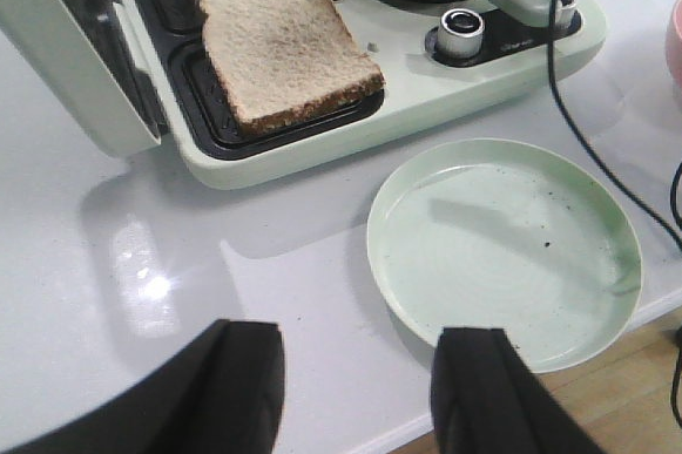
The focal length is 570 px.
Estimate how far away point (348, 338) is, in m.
0.37
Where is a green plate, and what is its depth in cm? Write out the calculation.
Pixel: (493, 232)
Edge pixels: (370, 216), (639, 286)
Apparent span = sqrt((639 - 370)^2 + (286 - 216)^2) = 278 px
Physical span ≈ 18.4 cm
Distance = focal length * physical span / apparent span = 570 * 18.4 / 278 = 37.7 cm
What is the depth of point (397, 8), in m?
0.46
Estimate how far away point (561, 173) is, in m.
0.43
